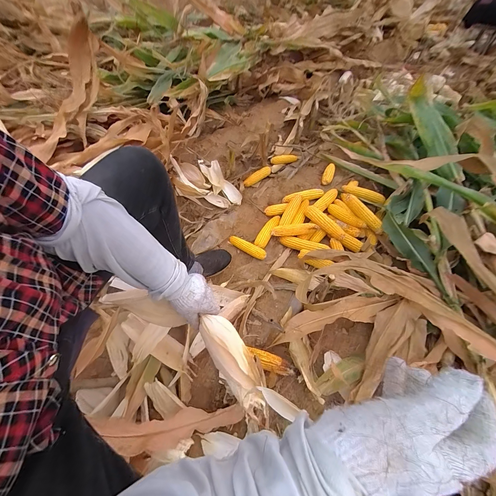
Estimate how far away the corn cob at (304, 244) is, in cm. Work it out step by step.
Endpoints: (280, 237), (328, 249)
Actual size ≈ 19.8 cm
Size in the image = sqrt((328 - 280)^2 + (249 - 237)^2) = 49 px
Focal length ≈ 240 px
Depth = focal length * actual size / size in the image = 240 * 19.8 / 49 = 97.0 cm
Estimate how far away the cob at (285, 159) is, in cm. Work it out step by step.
Endpoints: (269, 160), (298, 158)
Actual size ≈ 16.0 cm
Size in the image = sqrt((298 - 269)^2 + (160 - 158)^2) = 29 px
Depth = focal length * actual size / size in the image = 240 * 16.0 / 29 = 132.4 cm
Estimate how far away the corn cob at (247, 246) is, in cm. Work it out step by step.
Endpoints: (229, 238), (265, 257)
Actual size ≈ 16.0 cm
Size in the image = sqrt((265 - 229)^2 + (257 - 238)^2) = 41 px
Depth = focal length * actual size / size in the image = 240 * 16.0 / 41 = 93.7 cm
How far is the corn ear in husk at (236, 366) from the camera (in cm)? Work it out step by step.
Endpoints: (202, 315), (265, 411)
Actual size ≈ 24.7 cm
Size in the image = sqrt((265 - 202)^2 + (411 - 315)^2) = 115 px
Depth = focal length * actual size / size in the image = 240 * 24.7 / 115 = 51.5 cm
